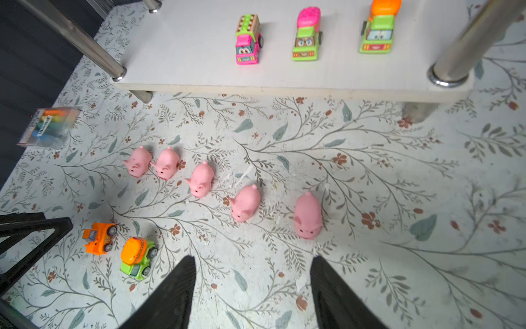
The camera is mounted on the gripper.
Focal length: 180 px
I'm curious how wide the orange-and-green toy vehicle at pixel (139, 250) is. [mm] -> 39 millimeters
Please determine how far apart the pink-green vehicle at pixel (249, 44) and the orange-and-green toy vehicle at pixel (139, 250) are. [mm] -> 285 millimeters
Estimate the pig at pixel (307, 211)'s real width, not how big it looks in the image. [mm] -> 30 millimeters
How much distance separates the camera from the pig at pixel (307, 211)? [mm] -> 208 millimeters
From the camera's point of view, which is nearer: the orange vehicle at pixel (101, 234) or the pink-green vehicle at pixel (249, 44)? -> the pink-green vehicle
